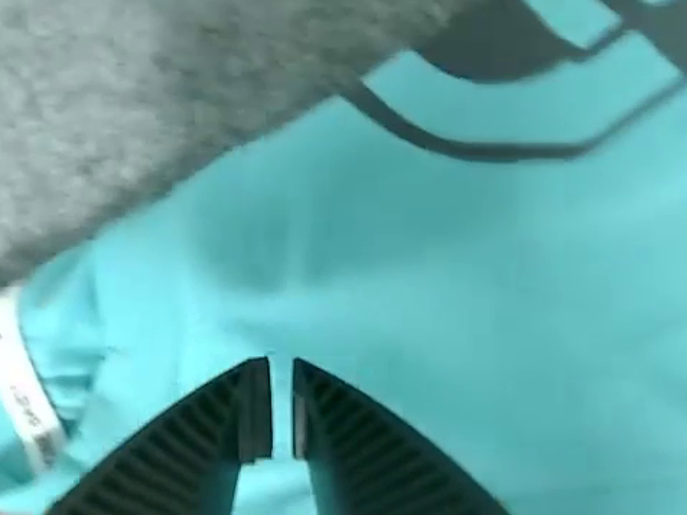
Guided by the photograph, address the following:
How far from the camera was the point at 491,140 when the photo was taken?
0.144 meters

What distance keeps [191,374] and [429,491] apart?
0.259ft

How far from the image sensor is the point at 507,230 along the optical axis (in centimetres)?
14.9

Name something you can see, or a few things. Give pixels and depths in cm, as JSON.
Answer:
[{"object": "small white label", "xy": [15, 395], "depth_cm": 15.1}]

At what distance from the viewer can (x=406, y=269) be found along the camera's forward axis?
150 millimetres

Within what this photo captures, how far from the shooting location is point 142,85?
0.144m

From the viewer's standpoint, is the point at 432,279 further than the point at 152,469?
Yes

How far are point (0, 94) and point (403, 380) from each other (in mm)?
113

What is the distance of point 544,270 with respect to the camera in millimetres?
151

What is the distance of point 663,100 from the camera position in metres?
0.143

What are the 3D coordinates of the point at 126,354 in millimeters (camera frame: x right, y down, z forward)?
(-51, 23, 151)

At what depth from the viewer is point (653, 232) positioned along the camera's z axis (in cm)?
14.9

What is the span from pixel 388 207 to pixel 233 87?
4.4cm

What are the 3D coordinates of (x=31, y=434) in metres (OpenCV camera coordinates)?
(-0.075, 0.043, 0.153)

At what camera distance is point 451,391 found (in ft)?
0.519

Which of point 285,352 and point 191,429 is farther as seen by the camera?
point 285,352
